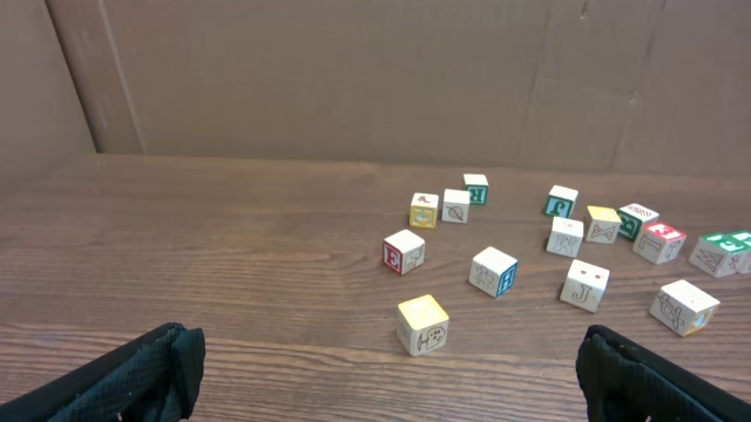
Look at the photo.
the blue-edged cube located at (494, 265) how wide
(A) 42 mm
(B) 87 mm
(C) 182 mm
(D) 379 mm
(A) 42 mm
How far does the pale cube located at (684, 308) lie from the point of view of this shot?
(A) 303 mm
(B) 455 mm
(A) 303 mm
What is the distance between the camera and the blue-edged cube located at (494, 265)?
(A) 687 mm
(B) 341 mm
(B) 341 mm
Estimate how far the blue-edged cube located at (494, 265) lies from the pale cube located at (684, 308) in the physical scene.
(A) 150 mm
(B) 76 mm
(A) 150 mm
